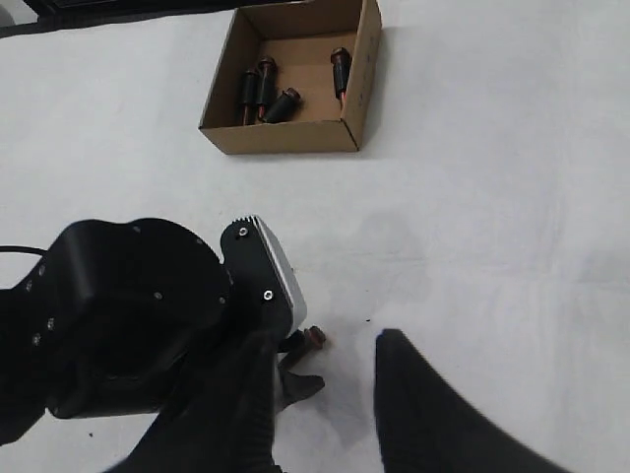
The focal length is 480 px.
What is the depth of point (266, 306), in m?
0.243
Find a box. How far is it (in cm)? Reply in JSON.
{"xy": [281, 138], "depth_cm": 45.4}
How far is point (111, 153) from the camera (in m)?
0.553
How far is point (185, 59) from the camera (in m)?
0.577
